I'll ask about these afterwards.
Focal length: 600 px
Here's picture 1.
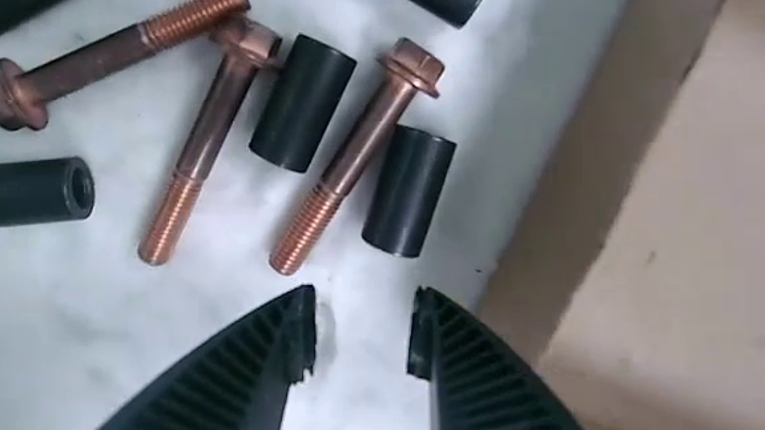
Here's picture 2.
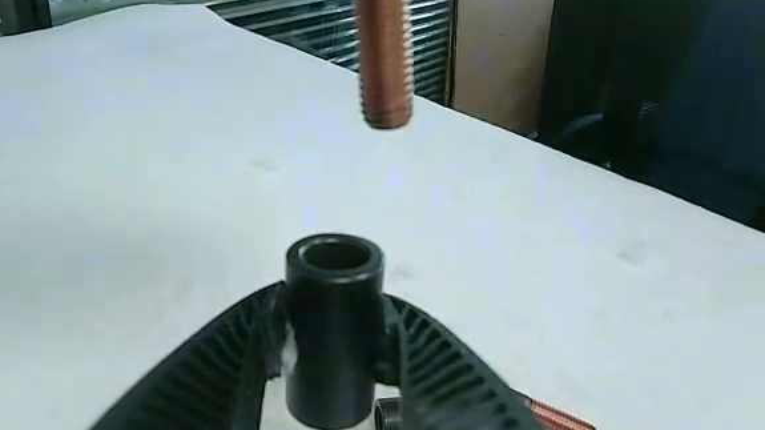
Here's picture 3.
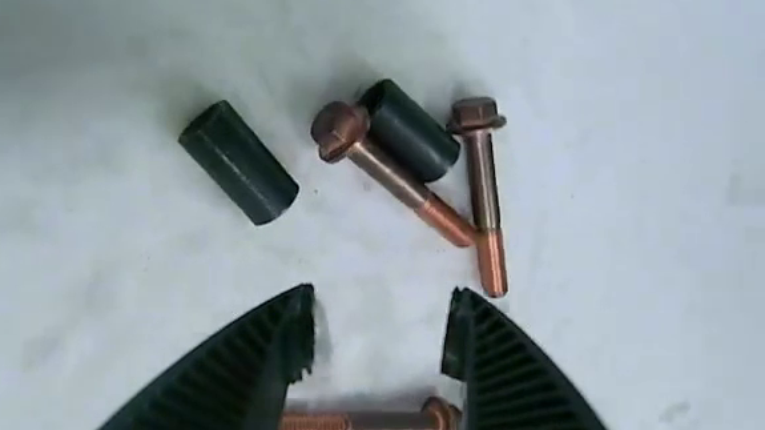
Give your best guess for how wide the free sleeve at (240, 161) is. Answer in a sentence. I'd say 0.7 in.
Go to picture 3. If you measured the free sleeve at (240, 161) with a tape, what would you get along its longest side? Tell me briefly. About 1.5 in.
